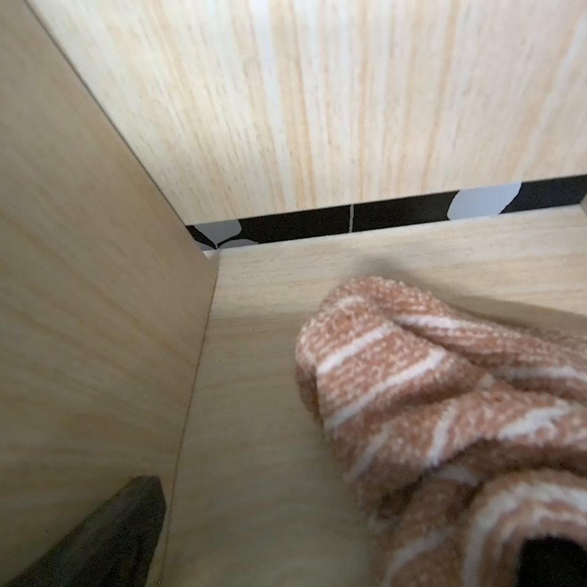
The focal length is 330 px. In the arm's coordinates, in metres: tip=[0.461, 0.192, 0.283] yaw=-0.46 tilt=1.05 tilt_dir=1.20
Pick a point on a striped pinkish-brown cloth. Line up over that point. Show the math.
Striped pinkish-brown cloth: at (437, 445)
Going straight down, the gripper lands at: (324, 494)
Error right in the image ≈ 0.033 m
Error up in the image ≈ 0.006 m
Image right, in the arm's axes = (cos(yaw), sin(yaw)) = (cos(-0.46), sin(-0.46)) = (0.896, -0.444)
Image up, in the arm's axes = (-sin(yaw), cos(yaw)) = (0.444, 0.896)
Move = error right × image right + error up × image up = 0.033 × (0.896, -0.444) + 0.006 × (0.444, 0.896) = (0.032, -0.009) m
New position = tip + move = (0.461, 0.192) + (0.032, -0.009) = (0.493, 0.183) m
Length of the move = √(0.032² + (-0.009)²) = 0.033 m
Already lined up (within 0.02 m)? 0.033 ≥ 0.02, so no
